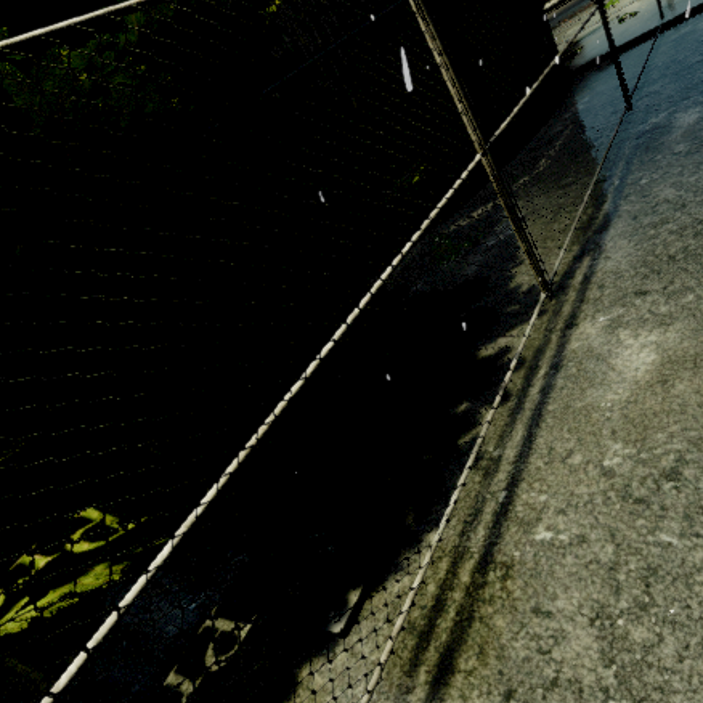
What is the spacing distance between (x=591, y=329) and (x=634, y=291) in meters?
0.52

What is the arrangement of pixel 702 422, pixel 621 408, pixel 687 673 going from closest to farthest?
pixel 687 673
pixel 702 422
pixel 621 408

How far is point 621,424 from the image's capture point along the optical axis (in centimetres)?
310

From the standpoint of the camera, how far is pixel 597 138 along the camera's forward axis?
772cm

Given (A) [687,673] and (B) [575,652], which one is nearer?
(A) [687,673]

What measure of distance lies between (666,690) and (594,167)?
653cm

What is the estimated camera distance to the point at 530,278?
539 centimetres

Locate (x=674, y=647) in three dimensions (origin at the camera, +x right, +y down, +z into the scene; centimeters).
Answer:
(156, 143, 218)

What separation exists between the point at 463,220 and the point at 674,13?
7.37 m

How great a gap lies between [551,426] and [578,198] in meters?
4.06

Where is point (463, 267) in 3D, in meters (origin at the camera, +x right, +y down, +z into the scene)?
(1.50, -1.07, 6.73)

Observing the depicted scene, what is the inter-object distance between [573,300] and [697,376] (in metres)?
1.62

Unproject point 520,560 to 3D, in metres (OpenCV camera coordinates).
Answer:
(0.98, 1.21, 2.75)

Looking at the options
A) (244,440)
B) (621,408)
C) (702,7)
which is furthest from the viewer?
(702,7)

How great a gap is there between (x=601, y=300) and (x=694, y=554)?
96.6 inches

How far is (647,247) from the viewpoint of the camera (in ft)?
14.9

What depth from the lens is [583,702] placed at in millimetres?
2140

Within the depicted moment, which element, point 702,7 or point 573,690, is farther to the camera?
point 702,7

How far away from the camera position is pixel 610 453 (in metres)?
2.98

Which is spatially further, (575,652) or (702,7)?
(702,7)

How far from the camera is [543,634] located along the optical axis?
2.44 metres

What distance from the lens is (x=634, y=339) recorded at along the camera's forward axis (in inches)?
144

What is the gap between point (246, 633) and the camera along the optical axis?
3.58m
